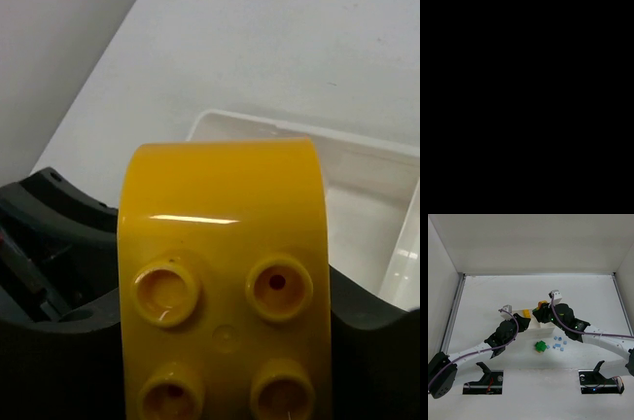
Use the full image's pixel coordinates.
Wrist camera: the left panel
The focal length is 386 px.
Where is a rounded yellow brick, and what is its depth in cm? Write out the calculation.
Position in the image: (224, 200)
Edge pixels: (119, 287), (330, 280)
Span in pixels = √((330 − 119)² + (287 − 280)²) = 211 px
Physical span ≈ 4.0 cm
Distance from the camera = focal length × physical span / span in pixels = 386 × 4.0 / 211 = 7.3 cm
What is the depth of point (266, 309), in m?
0.070
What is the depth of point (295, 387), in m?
0.071
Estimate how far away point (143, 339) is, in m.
0.071
